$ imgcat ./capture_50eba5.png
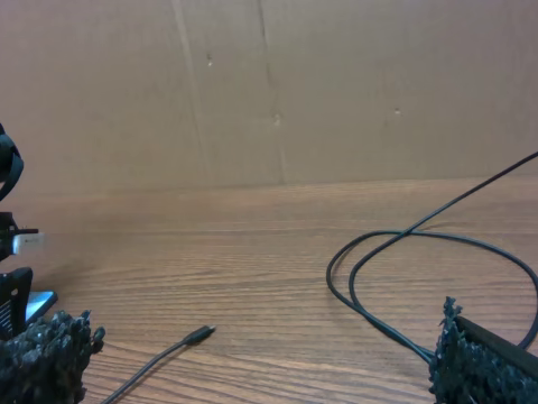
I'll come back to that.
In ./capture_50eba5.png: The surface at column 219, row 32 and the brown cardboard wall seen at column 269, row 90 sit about 0.120 m from each other.
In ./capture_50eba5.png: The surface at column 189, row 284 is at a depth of 0.434 m.
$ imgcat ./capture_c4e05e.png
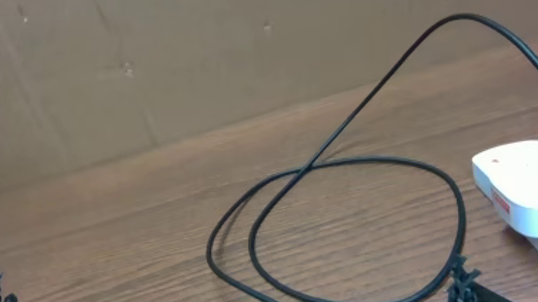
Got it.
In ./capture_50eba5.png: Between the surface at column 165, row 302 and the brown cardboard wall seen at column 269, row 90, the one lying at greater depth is the brown cardboard wall seen at column 269, row 90.
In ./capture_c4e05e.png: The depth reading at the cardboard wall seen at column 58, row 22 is 0.569 m.
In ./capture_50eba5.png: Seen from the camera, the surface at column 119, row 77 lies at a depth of 0.657 m.
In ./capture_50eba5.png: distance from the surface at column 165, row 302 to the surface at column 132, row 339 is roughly 0.056 m
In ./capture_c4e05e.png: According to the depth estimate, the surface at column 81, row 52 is 0.588 m from the camera.
